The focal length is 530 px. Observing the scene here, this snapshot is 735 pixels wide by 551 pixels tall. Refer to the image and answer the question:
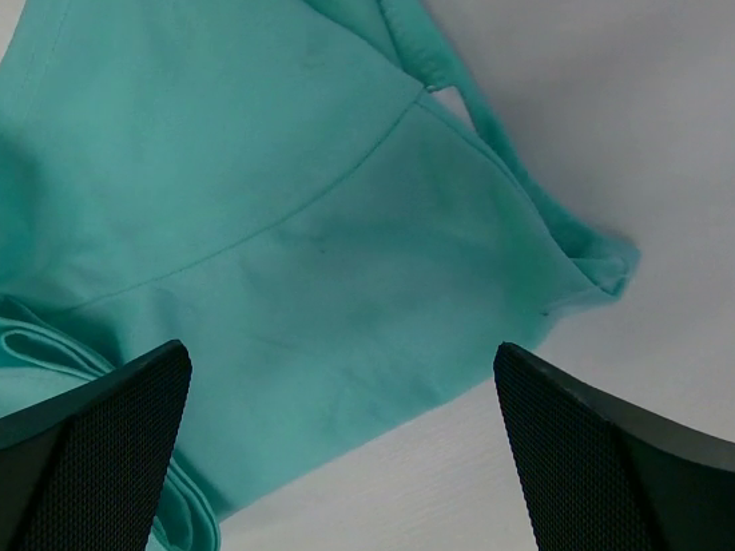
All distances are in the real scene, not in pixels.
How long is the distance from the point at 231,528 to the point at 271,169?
0.609ft

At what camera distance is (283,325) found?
0.212m

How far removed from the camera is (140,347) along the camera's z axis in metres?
0.218

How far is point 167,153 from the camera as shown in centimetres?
19.3

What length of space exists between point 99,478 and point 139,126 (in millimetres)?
141

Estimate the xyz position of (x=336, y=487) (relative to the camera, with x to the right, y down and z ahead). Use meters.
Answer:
(-0.015, 0.102, 0.249)

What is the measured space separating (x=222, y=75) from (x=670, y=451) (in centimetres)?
17.5

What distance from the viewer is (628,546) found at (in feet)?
0.259

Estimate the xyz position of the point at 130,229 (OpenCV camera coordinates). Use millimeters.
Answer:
(-94, -18, 203)

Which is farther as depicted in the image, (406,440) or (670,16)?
(406,440)

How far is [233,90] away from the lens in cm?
18.7

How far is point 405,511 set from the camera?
0.821 ft

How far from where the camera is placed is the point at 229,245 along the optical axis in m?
0.202

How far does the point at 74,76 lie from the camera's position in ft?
0.636

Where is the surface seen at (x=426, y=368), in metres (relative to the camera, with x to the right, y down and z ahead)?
(0.024, 0.038, 0.216)

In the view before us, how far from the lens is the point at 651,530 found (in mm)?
73

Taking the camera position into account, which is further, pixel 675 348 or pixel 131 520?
pixel 675 348

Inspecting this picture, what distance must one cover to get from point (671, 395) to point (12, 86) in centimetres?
29.5

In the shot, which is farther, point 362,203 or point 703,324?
point 703,324

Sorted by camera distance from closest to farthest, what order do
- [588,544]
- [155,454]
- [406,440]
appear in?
1. [588,544]
2. [155,454]
3. [406,440]

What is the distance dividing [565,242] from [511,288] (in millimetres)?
26

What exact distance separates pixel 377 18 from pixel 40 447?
161 millimetres

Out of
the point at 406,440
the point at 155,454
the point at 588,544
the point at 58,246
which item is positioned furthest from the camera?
the point at 406,440
